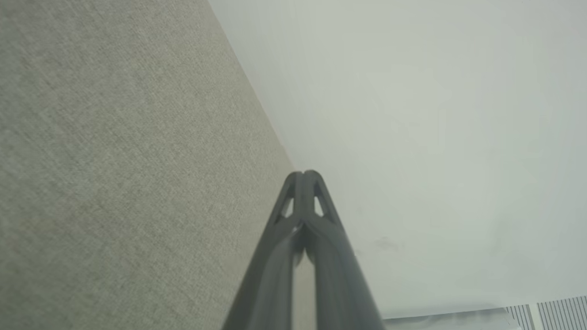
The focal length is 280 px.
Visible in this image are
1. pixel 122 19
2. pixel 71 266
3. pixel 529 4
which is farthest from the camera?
pixel 529 4

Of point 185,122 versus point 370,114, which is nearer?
point 185,122

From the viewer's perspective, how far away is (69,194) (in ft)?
0.478

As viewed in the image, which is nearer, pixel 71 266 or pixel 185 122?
pixel 71 266

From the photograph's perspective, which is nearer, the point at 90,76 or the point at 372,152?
the point at 90,76

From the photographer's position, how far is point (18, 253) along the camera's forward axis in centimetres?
12.4

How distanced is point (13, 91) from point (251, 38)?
1.575 feet

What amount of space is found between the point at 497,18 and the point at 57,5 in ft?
2.039

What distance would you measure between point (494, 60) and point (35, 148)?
67.1 centimetres

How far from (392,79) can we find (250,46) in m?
0.298

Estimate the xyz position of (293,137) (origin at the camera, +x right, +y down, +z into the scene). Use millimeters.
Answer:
(1, -68, 676)

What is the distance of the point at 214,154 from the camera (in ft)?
0.851

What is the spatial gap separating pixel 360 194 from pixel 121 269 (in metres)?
0.655

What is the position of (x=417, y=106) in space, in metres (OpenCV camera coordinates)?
(0.273, -0.129, 0.592)

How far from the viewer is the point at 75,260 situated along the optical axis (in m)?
0.142

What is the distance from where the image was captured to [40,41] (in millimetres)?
147

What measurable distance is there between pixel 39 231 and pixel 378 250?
875mm

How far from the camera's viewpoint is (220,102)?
0.956ft

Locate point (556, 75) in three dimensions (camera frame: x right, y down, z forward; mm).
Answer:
(516, -177, 489)

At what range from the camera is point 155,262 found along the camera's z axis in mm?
181

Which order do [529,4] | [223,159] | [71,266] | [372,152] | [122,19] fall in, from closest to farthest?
1. [71,266]
2. [122,19]
3. [223,159]
4. [529,4]
5. [372,152]

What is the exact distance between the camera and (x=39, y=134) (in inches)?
5.47

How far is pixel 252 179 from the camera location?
31.0 centimetres
